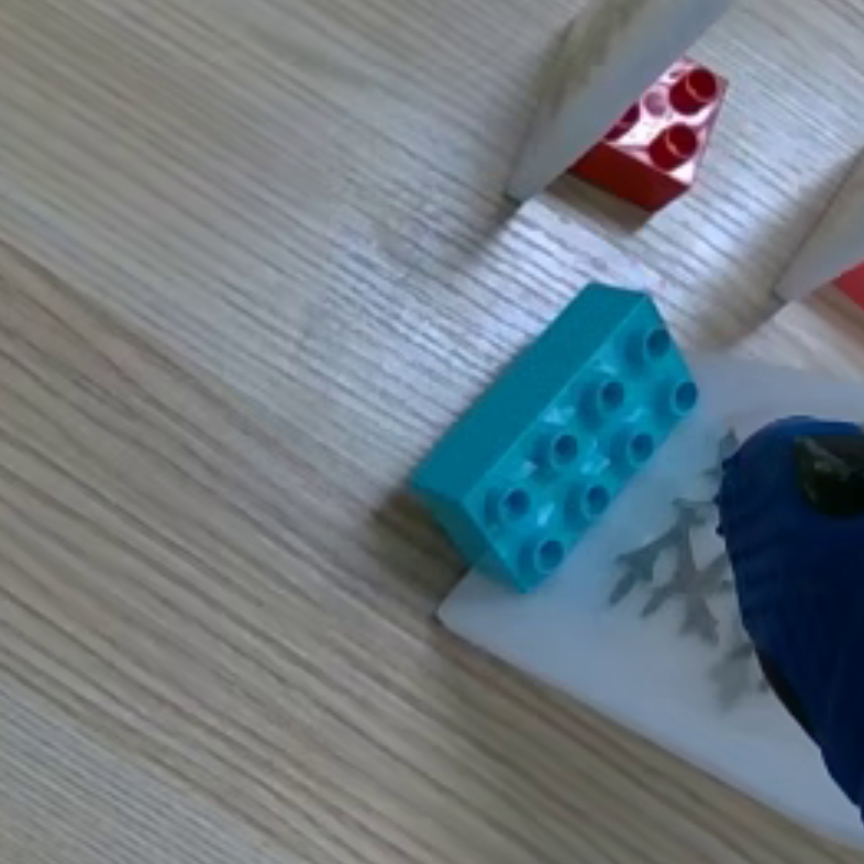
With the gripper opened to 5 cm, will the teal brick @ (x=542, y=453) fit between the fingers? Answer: yep
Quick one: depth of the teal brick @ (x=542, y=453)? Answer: about 27.5 cm
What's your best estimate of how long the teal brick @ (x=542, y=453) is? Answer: about 6.7 cm
